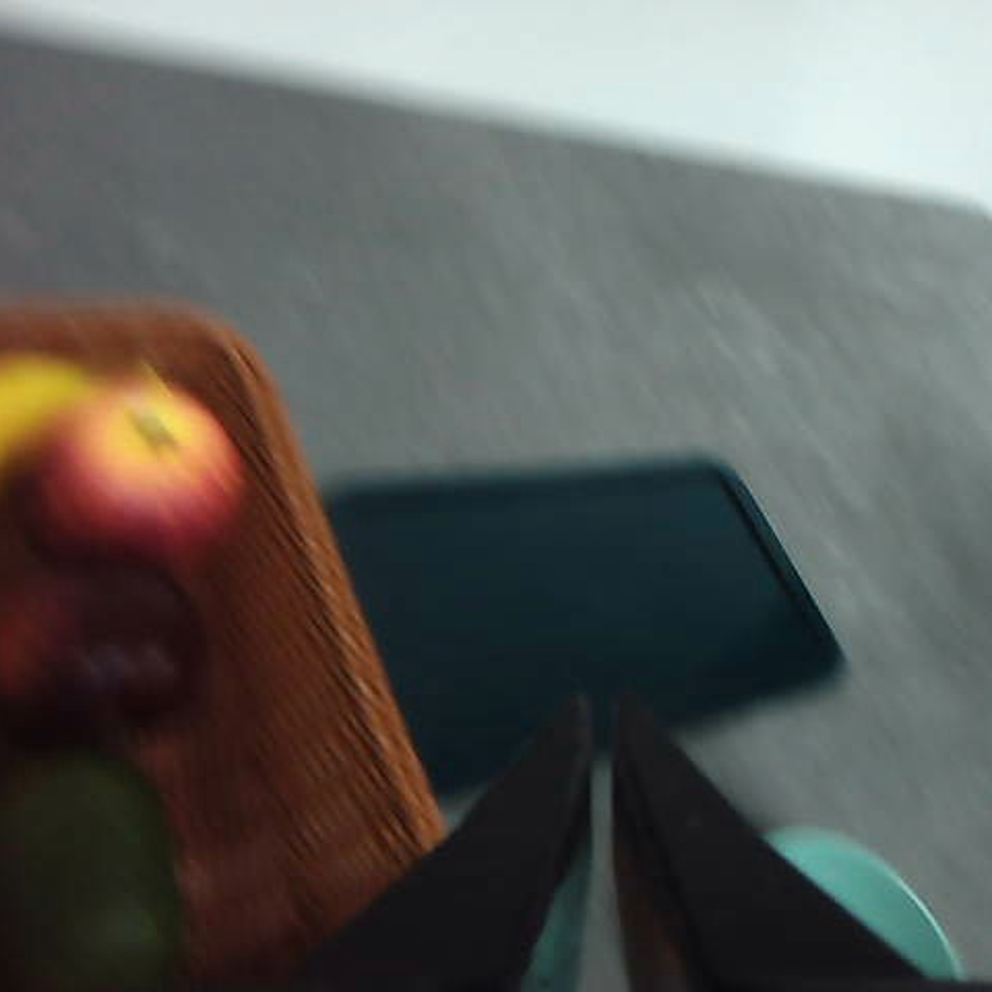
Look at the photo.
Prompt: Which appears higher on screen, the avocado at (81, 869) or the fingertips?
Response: the fingertips

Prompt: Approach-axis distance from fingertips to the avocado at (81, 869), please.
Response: 10.9 cm

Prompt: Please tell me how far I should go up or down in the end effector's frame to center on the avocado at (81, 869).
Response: down 12.2 cm

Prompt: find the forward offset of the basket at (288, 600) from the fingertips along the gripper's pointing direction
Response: 22.3 cm

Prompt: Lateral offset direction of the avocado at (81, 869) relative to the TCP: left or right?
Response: left

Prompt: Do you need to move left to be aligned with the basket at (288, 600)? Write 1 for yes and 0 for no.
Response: 1

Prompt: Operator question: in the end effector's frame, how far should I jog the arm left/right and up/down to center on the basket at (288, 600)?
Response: left 12.3 cm / down 9.5 cm

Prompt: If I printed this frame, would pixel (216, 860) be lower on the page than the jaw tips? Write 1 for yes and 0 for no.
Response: 1

